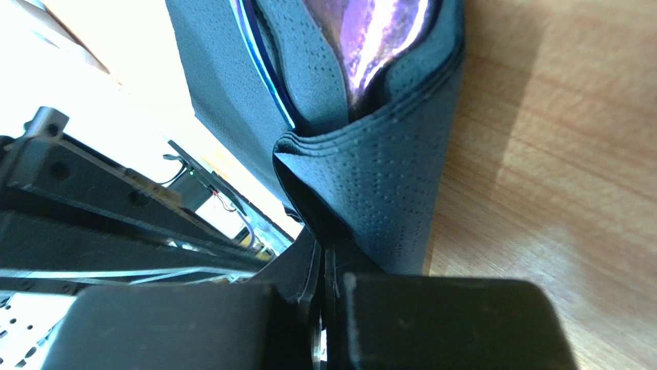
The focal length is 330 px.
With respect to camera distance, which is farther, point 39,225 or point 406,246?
point 39,225

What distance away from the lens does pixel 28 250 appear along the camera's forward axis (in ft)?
0.408

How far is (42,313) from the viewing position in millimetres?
404

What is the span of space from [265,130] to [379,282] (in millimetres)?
103

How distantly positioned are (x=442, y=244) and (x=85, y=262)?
0.143 m

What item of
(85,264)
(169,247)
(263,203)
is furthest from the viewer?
(263,203)

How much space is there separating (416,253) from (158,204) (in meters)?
0.124

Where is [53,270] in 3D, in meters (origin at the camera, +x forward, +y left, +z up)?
(0.131, 0.108, -0.034)

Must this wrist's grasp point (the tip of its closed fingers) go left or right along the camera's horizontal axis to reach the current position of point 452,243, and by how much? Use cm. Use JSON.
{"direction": "right", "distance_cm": 3.5}

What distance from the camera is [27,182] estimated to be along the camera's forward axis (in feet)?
0.409

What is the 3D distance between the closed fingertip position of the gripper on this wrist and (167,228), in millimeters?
77

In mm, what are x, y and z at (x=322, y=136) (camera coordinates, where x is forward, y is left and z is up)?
(78, 0, 11)

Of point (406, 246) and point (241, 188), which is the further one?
point (241, 188)

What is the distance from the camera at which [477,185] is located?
0.061m

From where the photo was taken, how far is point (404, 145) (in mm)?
62

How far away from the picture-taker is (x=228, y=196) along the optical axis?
0.498m

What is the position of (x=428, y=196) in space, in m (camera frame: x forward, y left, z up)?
(0.075, -0.024, -0.003)

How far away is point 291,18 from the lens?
0.064m

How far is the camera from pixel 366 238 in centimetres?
10.3

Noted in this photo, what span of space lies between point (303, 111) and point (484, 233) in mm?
52

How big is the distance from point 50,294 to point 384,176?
16.4 centimetres

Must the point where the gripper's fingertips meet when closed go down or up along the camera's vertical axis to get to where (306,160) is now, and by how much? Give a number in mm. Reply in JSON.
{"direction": "up", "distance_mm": 24}

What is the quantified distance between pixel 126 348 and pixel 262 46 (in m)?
0.068

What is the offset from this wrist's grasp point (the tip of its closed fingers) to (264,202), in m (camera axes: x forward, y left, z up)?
(0.186, 0.060, -0.001)

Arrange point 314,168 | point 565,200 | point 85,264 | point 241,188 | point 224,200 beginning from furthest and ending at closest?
point 224,200
point 241,188
point 85,264
point 314,168
point 565,200

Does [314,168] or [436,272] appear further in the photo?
[436,272]

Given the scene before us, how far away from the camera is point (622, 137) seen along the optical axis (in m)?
0.036
